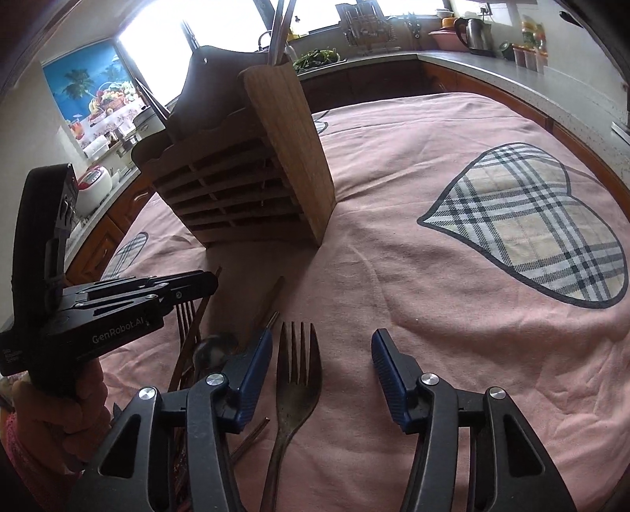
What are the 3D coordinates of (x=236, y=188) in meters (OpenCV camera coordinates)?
(-0.061, -0.060, 0.163)

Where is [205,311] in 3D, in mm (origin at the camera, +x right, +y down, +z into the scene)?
(-96, 34, 185)

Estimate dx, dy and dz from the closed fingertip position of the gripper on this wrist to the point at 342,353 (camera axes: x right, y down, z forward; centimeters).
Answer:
(1.2, 1.0, 0.1)

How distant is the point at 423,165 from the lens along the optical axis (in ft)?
0.698

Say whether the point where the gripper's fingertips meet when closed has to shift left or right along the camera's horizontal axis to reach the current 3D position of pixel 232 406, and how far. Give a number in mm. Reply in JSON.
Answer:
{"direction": "left", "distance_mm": 31}

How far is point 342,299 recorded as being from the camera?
0.153m

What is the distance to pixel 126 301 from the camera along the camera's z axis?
0.099 meters

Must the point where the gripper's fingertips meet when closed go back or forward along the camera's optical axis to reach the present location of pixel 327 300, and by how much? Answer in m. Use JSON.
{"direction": "forward", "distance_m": 0.027}

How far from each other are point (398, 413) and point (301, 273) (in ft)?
0.405

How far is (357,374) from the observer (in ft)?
0.394

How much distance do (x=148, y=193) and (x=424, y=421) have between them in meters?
1.408

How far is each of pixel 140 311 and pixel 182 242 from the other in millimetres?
206

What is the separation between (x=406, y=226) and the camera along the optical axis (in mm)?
173

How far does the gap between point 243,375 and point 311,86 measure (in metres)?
1.271

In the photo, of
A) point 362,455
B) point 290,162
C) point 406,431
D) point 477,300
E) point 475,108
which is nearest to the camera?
point 406,431

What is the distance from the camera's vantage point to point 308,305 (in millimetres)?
159

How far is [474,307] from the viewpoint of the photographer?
0.386 ft

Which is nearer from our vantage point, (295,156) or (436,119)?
(295,156)

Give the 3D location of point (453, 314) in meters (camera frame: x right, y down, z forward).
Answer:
(0.075, 0.025, 0.120)

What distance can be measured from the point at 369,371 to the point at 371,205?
0.450 ft

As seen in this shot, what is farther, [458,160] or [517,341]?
[458,160]

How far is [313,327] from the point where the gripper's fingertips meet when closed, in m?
0.018

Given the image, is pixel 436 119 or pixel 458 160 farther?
pixel 436 119

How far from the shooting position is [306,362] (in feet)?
0.437

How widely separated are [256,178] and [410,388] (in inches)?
5.80

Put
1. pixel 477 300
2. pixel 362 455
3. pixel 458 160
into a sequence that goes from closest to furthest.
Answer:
pixel 362 455, pixel 477 300, pixel 458 160

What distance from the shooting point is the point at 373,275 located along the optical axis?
0.156m
